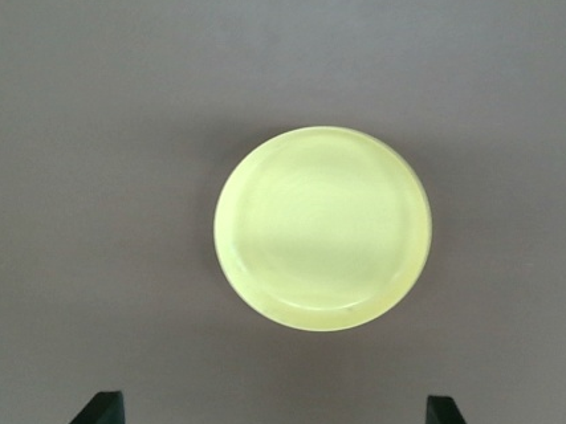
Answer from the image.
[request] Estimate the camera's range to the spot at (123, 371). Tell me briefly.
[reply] Somewhere near 19.8 inches.
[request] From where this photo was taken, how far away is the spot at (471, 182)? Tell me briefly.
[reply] 17.1 inches.
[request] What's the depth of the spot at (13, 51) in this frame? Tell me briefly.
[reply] I'd say 17.0 inches.
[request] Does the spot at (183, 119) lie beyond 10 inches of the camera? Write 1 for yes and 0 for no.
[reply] 1
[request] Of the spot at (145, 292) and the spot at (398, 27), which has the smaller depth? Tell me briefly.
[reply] The spot at (398, 27) is the nearer one.
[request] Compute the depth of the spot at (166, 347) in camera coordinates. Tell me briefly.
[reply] Close to 19.5 inches.
